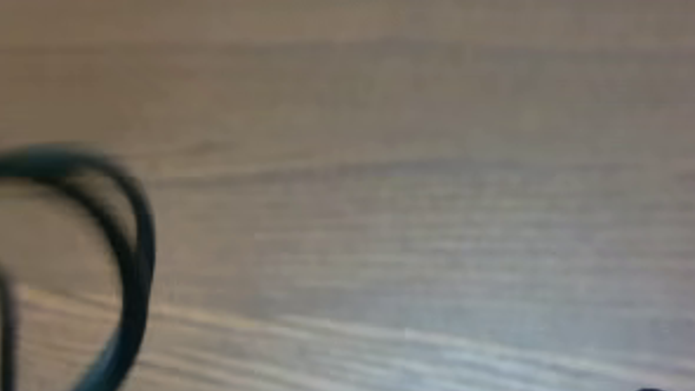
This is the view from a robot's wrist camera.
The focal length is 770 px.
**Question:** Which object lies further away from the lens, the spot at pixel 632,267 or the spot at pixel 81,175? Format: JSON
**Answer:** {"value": "spot at pixel 81,175"}

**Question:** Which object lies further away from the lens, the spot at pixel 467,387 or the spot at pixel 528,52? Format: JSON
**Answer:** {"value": "spot at pixel 528,52"}

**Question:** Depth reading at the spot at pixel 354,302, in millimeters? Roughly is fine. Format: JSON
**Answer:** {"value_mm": 474}

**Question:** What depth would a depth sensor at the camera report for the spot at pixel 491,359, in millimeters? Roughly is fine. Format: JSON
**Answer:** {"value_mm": 448}

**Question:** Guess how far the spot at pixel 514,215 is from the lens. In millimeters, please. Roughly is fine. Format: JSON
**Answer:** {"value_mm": 486}

